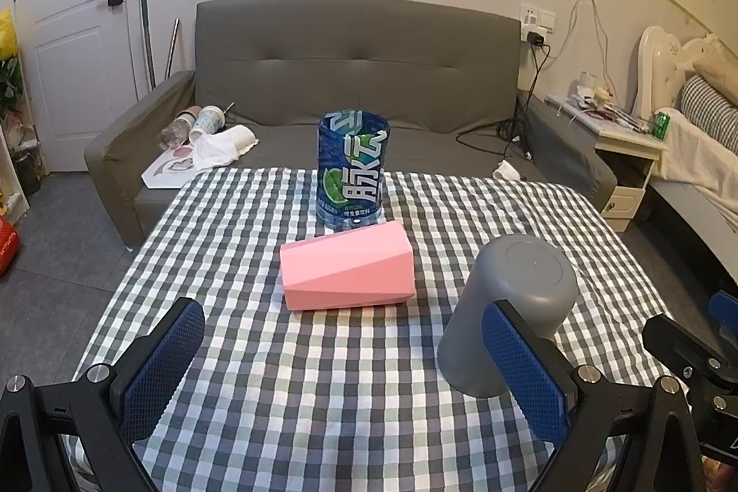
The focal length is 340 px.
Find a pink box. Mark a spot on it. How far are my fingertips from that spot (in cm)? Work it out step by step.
Where the fingertips would meet: at (341, 293), depth ≈ 13.1 cm
Pink box: at (347, 272), depth ≈ 23.8 cm
Forward = object depth − fingertip depth = 23.8 − 13.1 = 10.7 cm
Right of the fingertips ≈ 0.4 cm
Down from the fingertips ≈ 1.3 cm
Straight-line distance = √(forward² + right² + down²) = √(10.7² + 0.4² + 1.3²) = 10.8 cm
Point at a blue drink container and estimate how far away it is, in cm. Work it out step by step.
Pixel: (354, 175)
Opposite edges: (317, 169), (382, 171)
Apparent span = √((382 − 317)² + (171 − 169)²) = 65 px
True span ≈ 6.2 cm
Distance = focal length × true span / apparent span = 340 × 6.2 / 65 = 32.4 cm
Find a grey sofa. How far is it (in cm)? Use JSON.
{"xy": [350, 86], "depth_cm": 108.5}
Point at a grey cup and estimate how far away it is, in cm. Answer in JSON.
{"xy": [520, 271], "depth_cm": 16.7}
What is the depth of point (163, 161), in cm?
89.0
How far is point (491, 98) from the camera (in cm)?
108.6
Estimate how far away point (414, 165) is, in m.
0.921
